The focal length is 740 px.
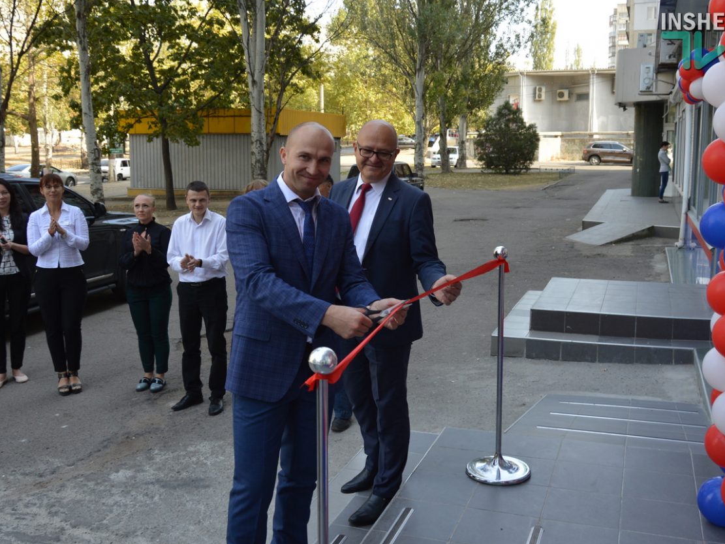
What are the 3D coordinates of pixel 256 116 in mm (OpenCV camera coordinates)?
(-2929, -4277, 20364)

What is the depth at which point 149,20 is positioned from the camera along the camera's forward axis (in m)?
23.8

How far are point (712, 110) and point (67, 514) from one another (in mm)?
10516

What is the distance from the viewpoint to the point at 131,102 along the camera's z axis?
24.3m

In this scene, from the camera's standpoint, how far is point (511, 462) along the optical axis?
14.2 ft

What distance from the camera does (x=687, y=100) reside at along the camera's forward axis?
7.22 metres

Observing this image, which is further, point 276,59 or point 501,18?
point 501,18

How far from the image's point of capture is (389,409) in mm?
4027

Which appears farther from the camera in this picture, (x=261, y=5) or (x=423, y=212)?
(x=261, y=5)

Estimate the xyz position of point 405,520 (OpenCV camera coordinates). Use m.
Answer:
(0.22, 1.26, 3.75)

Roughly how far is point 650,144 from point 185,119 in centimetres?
1547

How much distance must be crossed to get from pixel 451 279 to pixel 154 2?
23.6 m

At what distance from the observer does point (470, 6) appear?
124 ft

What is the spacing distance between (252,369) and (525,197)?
27777 mm

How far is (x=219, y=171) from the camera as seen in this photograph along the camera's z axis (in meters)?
30.2

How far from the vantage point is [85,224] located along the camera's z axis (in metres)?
7.05

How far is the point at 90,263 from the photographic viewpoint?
994 centimetres

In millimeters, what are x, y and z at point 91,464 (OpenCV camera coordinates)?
(-1932, 1369, 5262)

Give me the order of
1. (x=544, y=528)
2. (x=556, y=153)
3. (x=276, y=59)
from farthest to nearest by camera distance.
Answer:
(x=556, y=153) > (x=276, y=59) > (x=544, y=528)

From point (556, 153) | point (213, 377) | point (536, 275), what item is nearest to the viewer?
point (213, 377)

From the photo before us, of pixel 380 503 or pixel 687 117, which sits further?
pixel 687 117

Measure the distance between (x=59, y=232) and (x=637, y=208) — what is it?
17.6 meters

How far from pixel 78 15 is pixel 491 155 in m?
28.6
